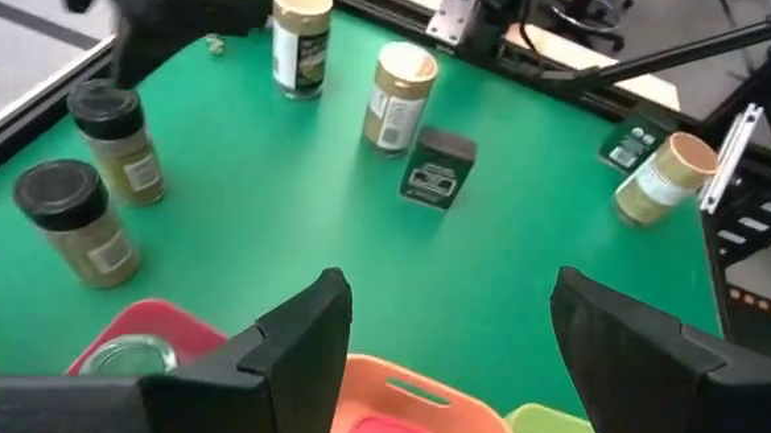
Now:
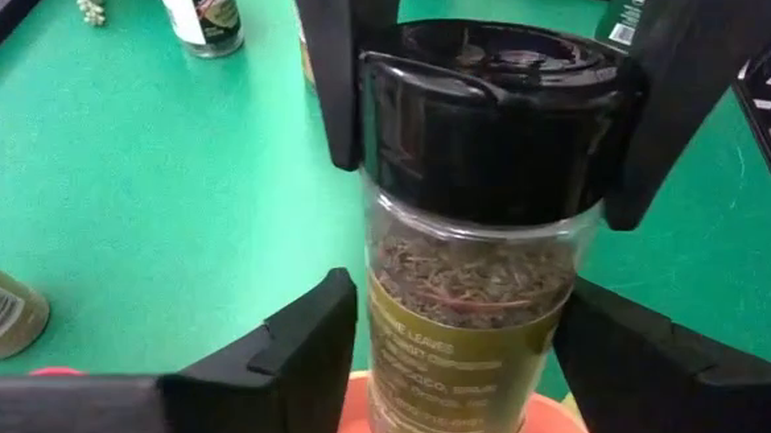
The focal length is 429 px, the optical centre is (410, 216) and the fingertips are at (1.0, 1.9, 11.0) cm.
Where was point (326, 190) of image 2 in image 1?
[349, 208]
